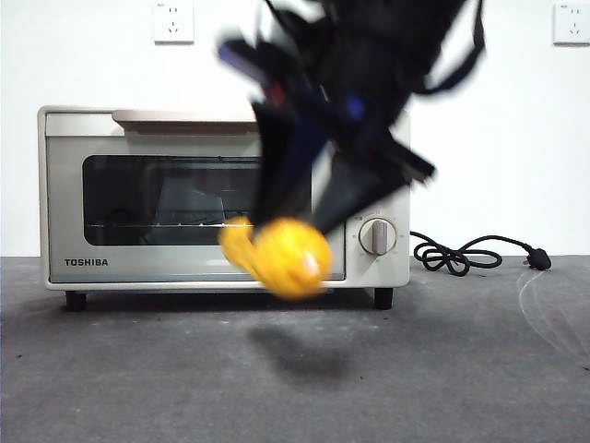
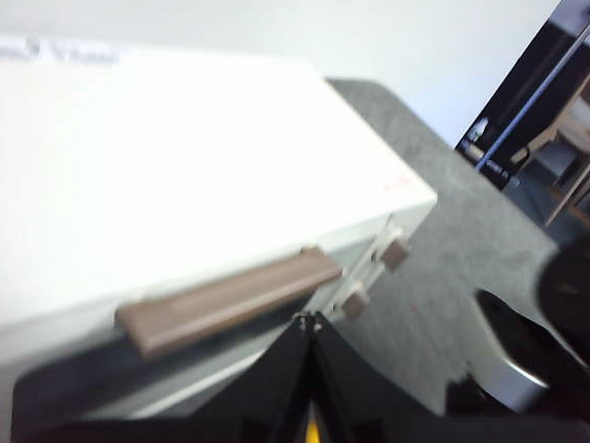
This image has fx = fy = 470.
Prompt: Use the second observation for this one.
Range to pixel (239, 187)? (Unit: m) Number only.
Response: 0.303

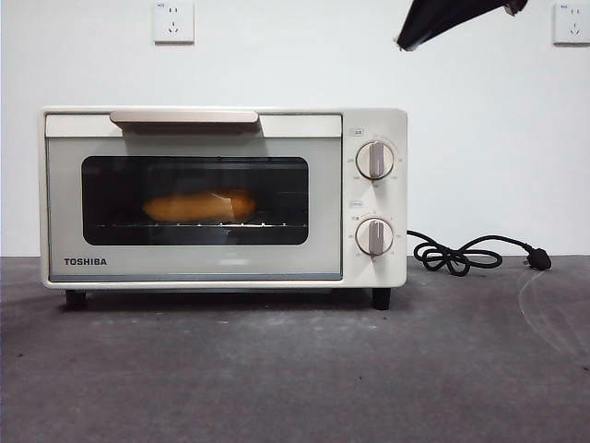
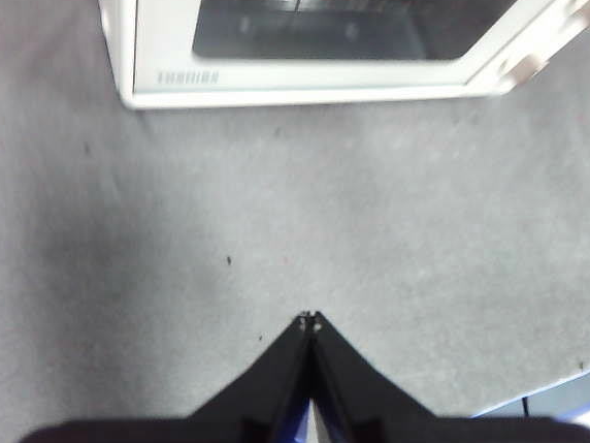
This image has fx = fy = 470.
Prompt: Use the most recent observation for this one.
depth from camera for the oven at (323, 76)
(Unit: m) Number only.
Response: 0.356

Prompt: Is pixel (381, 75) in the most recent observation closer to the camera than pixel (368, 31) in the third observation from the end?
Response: Yes.

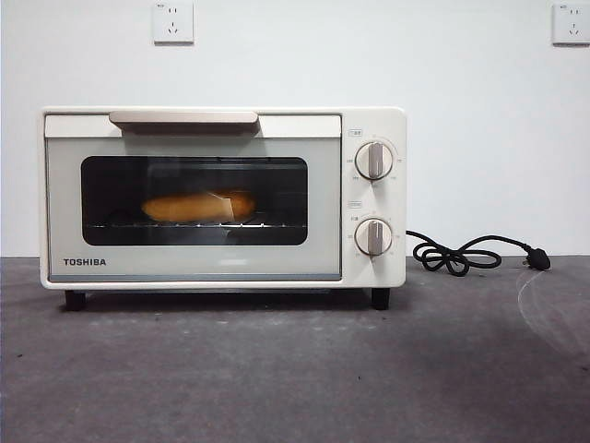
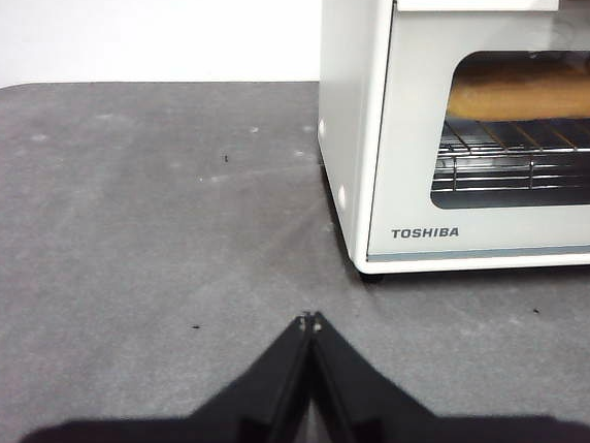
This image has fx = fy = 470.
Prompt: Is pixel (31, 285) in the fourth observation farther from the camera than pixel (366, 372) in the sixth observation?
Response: Yes.

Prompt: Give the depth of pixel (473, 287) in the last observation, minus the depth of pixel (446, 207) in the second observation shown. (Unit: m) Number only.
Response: -0.515

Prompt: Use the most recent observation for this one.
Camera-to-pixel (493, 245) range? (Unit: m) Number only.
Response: 0.284

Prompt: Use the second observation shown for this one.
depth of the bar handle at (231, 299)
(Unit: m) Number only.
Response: 0.249

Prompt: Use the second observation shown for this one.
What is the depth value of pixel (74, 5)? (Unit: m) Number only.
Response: 0.608

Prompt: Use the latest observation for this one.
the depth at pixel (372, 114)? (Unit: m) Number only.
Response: 0.232

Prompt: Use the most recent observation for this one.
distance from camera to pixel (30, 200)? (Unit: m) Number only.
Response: 0.420

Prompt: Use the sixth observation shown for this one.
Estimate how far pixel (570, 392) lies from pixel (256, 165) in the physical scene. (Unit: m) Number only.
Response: 0.331

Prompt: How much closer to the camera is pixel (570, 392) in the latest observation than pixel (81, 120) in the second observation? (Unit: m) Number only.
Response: 0.047

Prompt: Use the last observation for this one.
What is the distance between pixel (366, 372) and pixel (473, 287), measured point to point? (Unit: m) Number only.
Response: 0.246

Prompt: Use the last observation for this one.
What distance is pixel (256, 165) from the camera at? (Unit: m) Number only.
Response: 0.475

